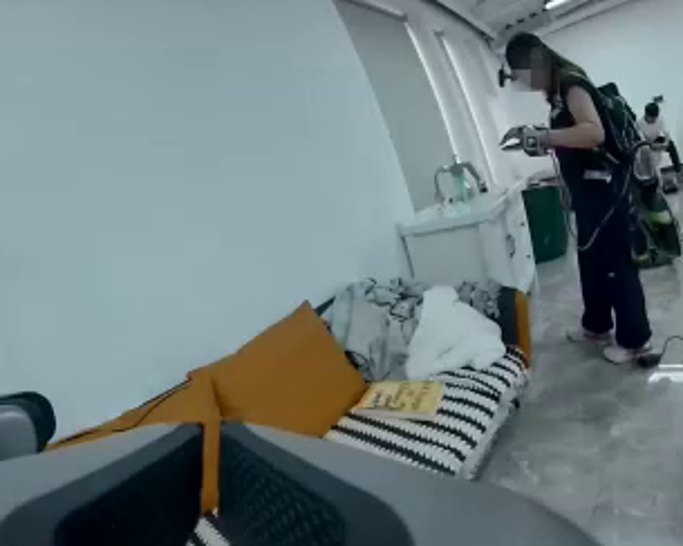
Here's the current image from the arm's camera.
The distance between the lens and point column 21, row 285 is 602 mm.
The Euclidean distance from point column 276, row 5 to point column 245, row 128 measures 853 mm.
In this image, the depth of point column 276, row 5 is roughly 1459 mm.
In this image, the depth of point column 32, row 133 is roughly 630 mm.
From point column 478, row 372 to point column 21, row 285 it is 1398 mm.
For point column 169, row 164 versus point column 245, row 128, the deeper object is point column 245, row 128.
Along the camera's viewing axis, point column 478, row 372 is 1152 mm out.
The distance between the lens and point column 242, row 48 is 1254 mm.
